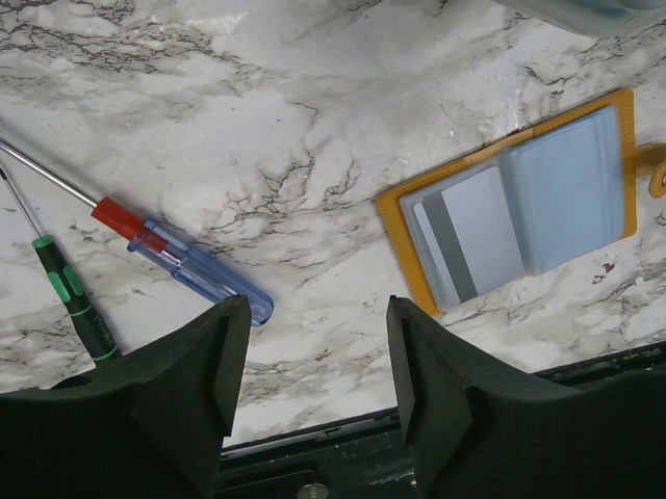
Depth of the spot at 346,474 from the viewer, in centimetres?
Close to 38.7 centimetres.

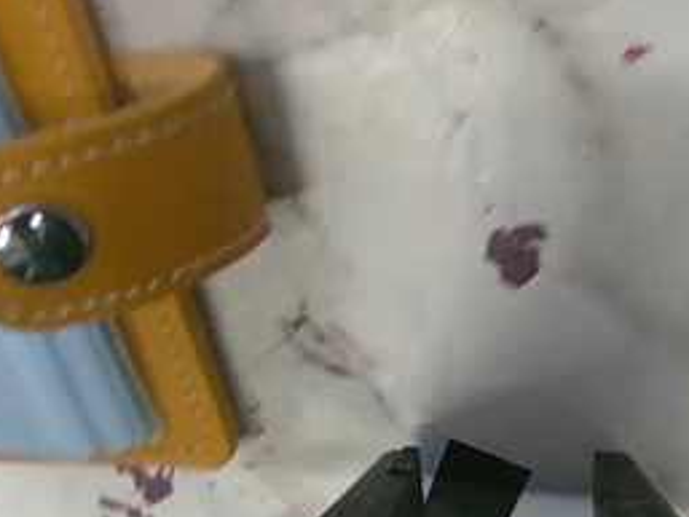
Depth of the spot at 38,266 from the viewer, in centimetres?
Close to 12.0 centimetres.

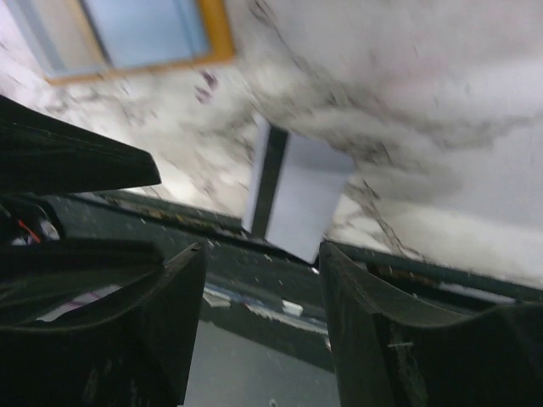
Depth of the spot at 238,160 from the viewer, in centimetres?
Close to 19.9 centimetres.

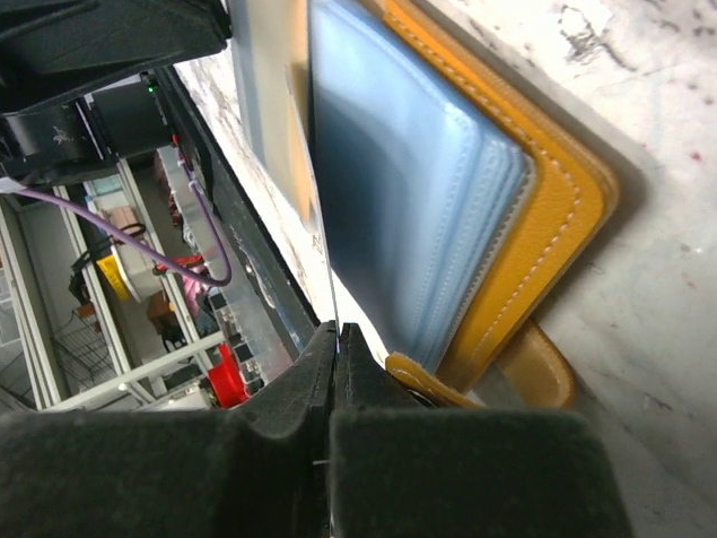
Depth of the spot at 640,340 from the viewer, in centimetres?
Close to 7.3 centimetres.

